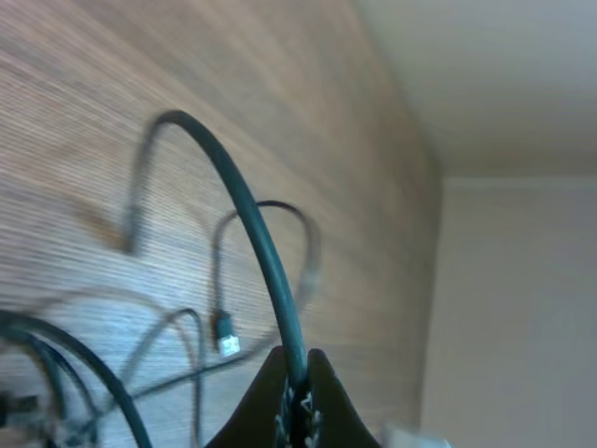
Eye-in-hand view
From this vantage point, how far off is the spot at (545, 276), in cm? 77.5 cm
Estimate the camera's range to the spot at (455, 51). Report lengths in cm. 53.6 cm
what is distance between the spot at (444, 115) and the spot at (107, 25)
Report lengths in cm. 59.6 cm
